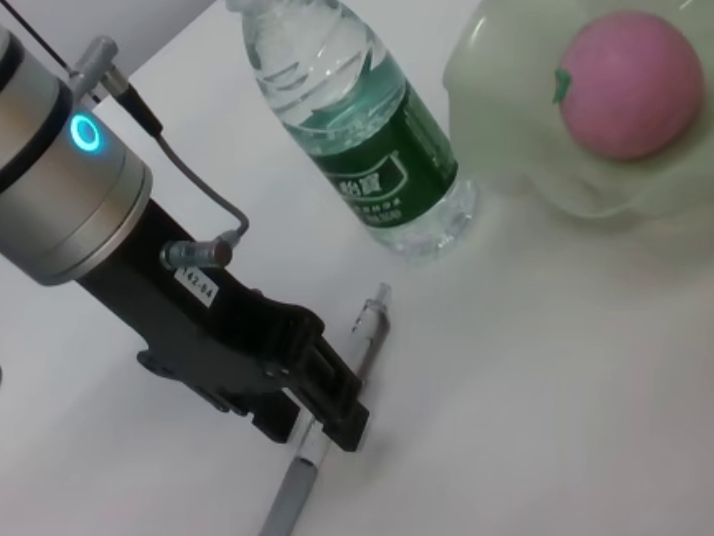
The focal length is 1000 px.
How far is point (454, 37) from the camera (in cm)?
61.8
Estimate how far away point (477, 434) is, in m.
0.41
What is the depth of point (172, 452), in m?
0.49
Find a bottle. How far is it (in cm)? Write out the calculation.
Location: (330, 76)
Edges: (287, 131), (390, 56)
Span in pixels = √((390 − 287)² + (131 − 56)²) = 127 px
Actual span ≈ 5.7 cm
Distance = focal length × actual span / span in pixels = 1000 × 5.7 / 127 = 44.9 cm
